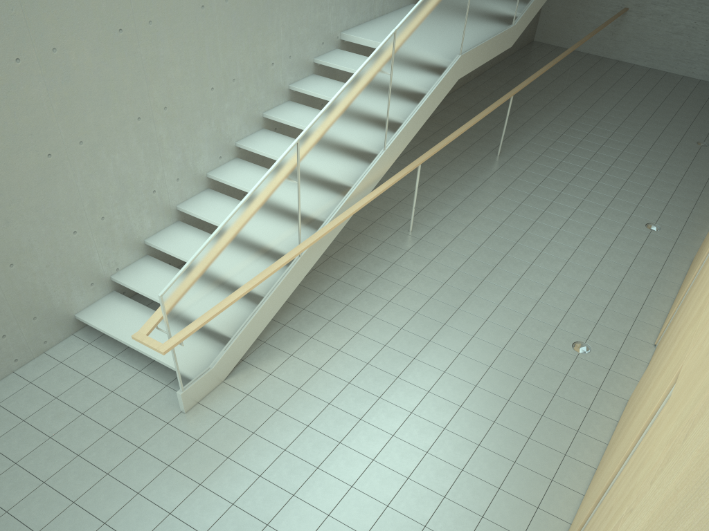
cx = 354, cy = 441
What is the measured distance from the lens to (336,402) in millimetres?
5159

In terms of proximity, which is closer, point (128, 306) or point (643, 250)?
point (128, 306)

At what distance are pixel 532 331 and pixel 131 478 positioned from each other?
4.06m

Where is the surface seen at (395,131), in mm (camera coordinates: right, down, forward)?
(418, -3153, 5968)

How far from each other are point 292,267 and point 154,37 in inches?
84.8

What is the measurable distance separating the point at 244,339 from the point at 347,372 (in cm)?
97

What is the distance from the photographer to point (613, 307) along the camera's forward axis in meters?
6.32

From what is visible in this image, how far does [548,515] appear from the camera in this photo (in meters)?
4.49

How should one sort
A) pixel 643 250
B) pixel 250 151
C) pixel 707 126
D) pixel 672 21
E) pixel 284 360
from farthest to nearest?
pixel 672 21 > pixel 707 126 > pixel 643 250 > pixel 250 151 > pixel 284 360

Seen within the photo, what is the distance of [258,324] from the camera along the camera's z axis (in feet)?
17.5

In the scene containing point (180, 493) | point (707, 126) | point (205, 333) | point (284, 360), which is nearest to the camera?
point (180, 493)

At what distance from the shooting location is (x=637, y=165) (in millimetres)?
8702

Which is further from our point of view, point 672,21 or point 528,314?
point 672,21

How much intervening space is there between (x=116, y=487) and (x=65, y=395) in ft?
3.83

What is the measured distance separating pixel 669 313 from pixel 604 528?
4459 mm

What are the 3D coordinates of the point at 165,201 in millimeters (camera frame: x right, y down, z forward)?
(-1871, -2373, 5812)

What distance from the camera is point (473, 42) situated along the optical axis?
21.6 feet

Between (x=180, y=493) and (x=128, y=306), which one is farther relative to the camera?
(x=128, y=306)

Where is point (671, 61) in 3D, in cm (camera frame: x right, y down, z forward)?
(620, -744, 1151)

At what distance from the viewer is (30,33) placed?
13.5ft

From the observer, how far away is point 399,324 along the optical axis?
233 inches

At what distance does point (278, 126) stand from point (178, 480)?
14.9 ft

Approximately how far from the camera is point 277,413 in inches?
198
